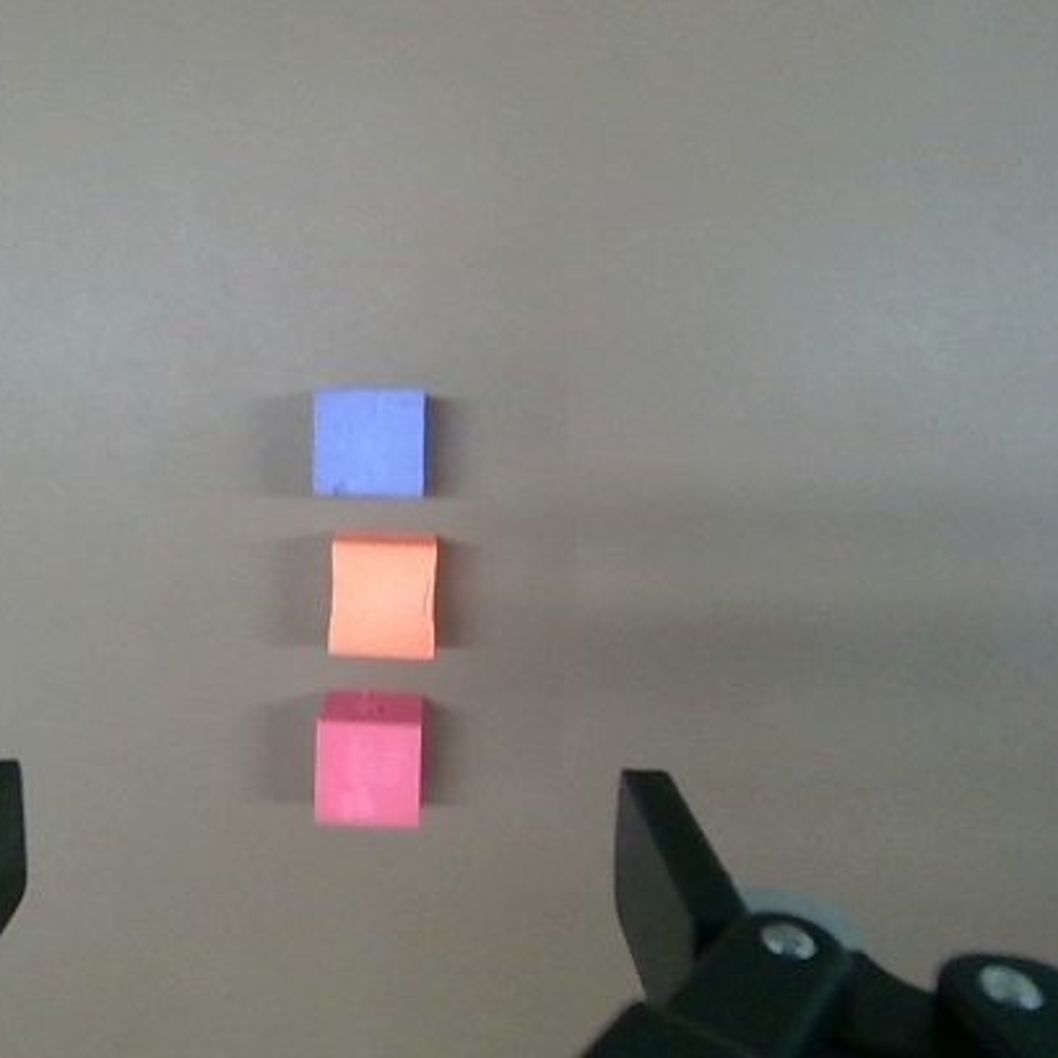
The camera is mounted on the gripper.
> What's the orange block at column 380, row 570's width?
56 mm.
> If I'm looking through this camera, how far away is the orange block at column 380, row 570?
569 mm.
